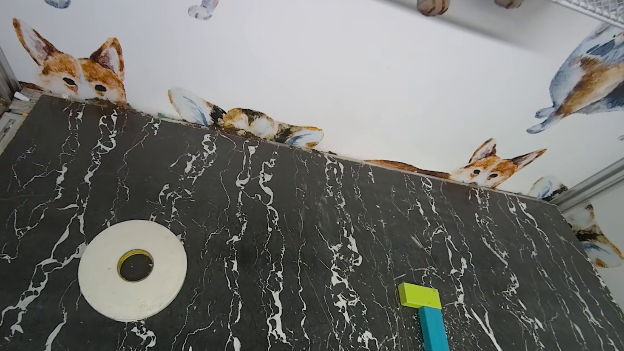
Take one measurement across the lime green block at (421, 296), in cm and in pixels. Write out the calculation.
Actual size ~ 6.4 cm
Edges: (399, 293), (440, 300)
Apparent size = sqrt((440 - 399)**2 + (300 - 293)**2) = 42 px
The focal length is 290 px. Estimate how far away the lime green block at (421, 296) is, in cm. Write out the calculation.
Depth = focal length * actual size / apparent size = 290 * 6.4 / 42 = 44.2 cm
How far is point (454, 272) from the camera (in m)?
0.486
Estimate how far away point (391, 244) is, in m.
0.483
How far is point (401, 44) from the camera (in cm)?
42.5
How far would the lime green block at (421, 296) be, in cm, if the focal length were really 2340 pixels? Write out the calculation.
Depth = focal length * actual size / apparent size = 2340 * 6.4 / 42 = 356.6 cm
